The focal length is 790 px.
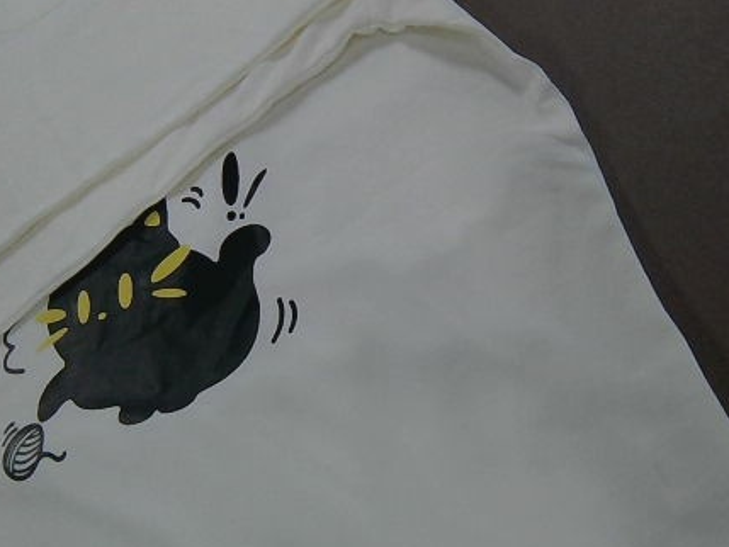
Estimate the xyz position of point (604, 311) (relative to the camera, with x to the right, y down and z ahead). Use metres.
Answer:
(0.093, 0.015, 0.301)

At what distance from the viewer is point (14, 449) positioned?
0.433 meters

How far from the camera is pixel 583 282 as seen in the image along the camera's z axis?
30.8 cm

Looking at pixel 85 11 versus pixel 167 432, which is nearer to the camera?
pixel 167 432

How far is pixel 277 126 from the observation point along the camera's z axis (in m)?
0.406

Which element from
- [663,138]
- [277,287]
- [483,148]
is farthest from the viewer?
[277,287]

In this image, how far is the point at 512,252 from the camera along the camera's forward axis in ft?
1.070

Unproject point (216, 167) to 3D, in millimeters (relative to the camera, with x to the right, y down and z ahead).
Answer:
(-76, -54, 416)

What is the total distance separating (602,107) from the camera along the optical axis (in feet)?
1.073

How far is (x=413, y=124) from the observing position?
1.208 ft

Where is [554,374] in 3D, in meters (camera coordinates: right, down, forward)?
(0.075, 0.040, 0.304)

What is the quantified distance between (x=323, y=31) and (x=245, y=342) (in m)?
0.159

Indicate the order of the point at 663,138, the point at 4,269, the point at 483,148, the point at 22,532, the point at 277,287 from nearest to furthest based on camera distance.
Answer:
the point at 663,138
the point at 483,148
the point at 277,287
the point at 22,532
the point at 4,269

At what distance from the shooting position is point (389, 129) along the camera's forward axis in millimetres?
374

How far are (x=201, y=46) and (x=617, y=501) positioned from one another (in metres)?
0.321

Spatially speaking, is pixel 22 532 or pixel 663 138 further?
pixel 22 532

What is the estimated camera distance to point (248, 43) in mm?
424

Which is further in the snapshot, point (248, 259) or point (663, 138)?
point (248, 259)

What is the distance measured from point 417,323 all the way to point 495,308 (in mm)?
36

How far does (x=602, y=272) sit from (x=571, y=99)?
8.0 cm

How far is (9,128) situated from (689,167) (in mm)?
404

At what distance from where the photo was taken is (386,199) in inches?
14.31

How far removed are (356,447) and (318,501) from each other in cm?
2.9
